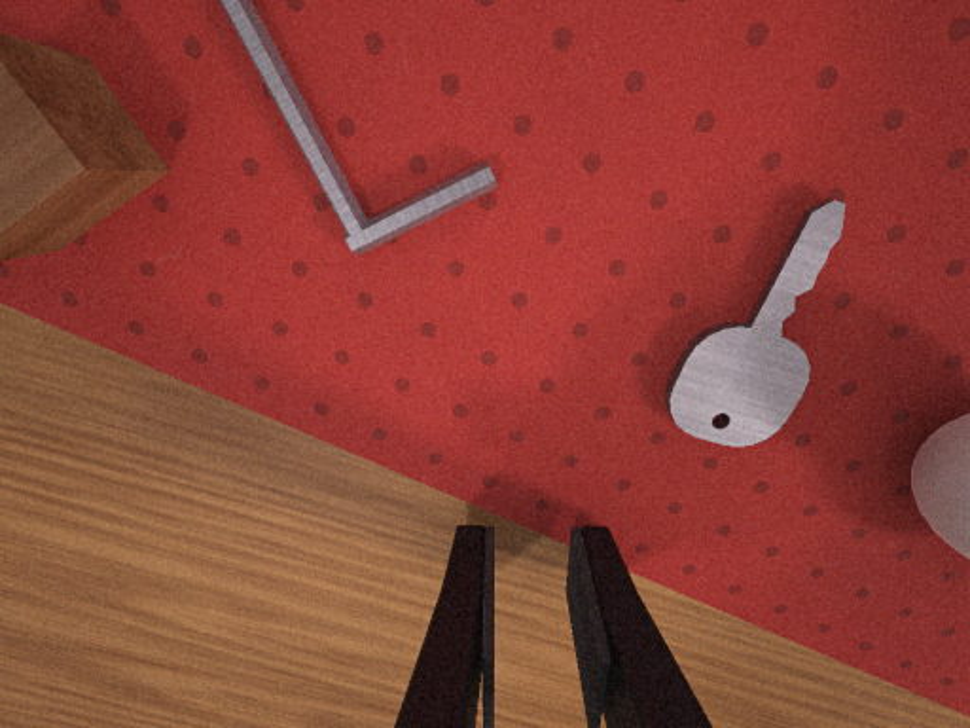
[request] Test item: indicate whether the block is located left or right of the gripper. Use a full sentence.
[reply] The side of the gripper that the block is on is the left.
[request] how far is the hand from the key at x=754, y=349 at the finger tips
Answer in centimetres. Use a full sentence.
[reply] The Euclidean distance from the gripper fingertips to the key at x=754, y=349 is 7.4 centimeters.
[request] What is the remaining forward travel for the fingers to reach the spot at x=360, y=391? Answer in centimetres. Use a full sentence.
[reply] For the fingertips to be even with the spot at x=360, y=391, the arm must advance 0.5 centimeters.
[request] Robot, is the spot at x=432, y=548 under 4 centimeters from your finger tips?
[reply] yes
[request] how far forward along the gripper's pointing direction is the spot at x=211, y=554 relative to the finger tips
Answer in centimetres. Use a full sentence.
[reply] To be level with the spot at x=211, y=554, the gripper must still advance 0.7 centimeters.
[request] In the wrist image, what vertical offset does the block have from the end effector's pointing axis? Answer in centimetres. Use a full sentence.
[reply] In the eye-in-hand camera, the up/down gap between the gripper's aim and the block is 9.7 centimeters up.
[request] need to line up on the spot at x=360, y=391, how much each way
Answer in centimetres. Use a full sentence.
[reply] In its own frame, the gripper should go toward the spot at x=360, y=391 by 4.1 centimeters to the left and 4.6 centimeters up.
